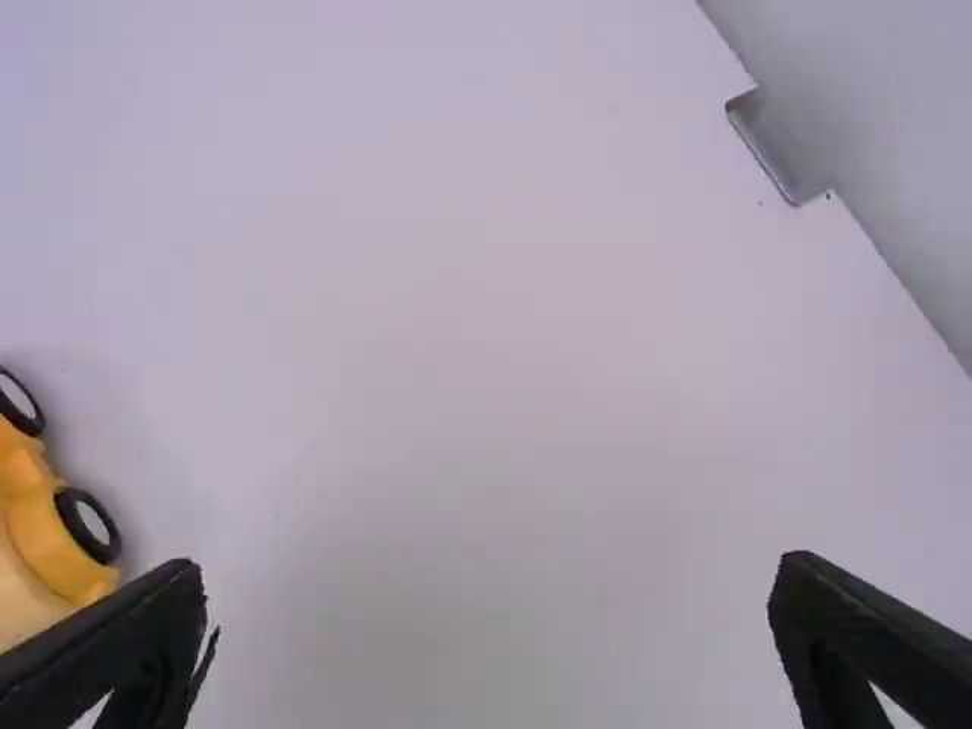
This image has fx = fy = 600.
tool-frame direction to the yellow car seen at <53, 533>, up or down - down
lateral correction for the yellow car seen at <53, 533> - left
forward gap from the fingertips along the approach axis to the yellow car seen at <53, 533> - 2.3 inches
